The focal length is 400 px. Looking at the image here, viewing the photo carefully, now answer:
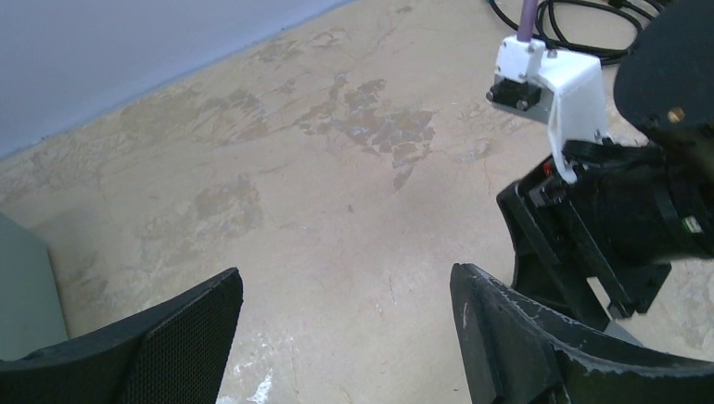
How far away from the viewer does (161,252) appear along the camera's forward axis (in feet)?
1.439

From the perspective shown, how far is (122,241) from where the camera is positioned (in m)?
0.455

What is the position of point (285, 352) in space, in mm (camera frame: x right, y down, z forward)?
(-65, 136, 361)

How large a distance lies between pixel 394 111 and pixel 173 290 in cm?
31.8

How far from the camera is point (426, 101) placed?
0.490 meters

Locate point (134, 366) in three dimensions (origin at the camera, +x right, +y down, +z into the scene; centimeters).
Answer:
(-4.1, 3.1, 7.5)

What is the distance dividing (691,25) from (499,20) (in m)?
0.476

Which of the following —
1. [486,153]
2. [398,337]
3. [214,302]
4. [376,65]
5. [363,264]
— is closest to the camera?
[214,302]

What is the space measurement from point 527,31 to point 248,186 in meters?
0.348

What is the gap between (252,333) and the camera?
37.5cm

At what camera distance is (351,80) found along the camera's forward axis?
1.742 feet

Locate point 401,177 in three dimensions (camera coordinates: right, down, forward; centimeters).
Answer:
(5.0, -2.7, 43.8)

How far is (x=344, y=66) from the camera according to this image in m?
0.549

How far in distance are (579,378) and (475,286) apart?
0.060m

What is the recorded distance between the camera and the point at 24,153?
0.560 meters

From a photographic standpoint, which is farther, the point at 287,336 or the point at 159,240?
the point at 159,240

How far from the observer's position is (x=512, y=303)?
0.103 meters

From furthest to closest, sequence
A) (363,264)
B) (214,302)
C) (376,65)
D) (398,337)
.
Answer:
(376,65) > (363,264) > (398,337) > (214,302)

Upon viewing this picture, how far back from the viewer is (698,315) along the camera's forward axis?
0.319 m

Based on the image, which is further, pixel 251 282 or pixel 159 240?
pixel 159 240

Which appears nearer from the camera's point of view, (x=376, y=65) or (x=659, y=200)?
(x=659, y=200)

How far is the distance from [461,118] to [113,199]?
0.429 m

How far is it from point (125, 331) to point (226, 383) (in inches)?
12.21
